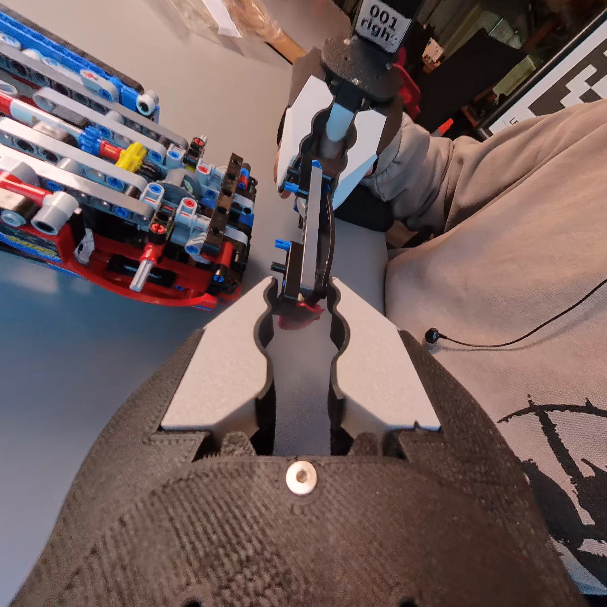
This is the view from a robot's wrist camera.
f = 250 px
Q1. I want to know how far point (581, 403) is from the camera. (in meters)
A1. approx. 0.166 meters

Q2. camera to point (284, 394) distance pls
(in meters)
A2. approx. 0.187 meters

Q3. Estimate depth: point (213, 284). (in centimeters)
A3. approx. 13.5 centimeters

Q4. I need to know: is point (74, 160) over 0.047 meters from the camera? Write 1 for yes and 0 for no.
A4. 1

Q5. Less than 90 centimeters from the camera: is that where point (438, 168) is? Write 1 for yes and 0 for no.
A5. 1

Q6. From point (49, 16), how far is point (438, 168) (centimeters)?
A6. approx. 45.6 centimeters

